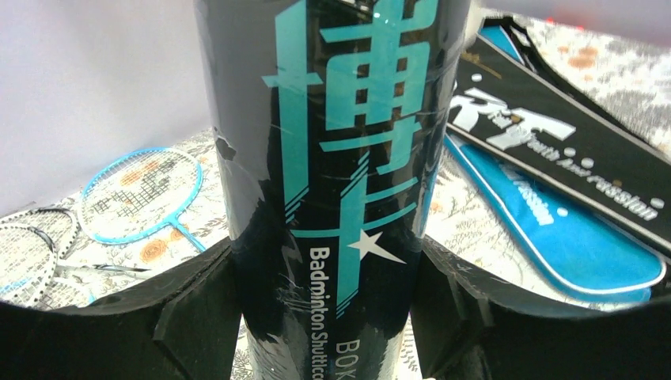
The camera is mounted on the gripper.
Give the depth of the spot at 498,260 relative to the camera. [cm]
36.4 cm.

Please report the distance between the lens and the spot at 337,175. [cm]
7.2 cm.

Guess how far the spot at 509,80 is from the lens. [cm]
54.5 cm.

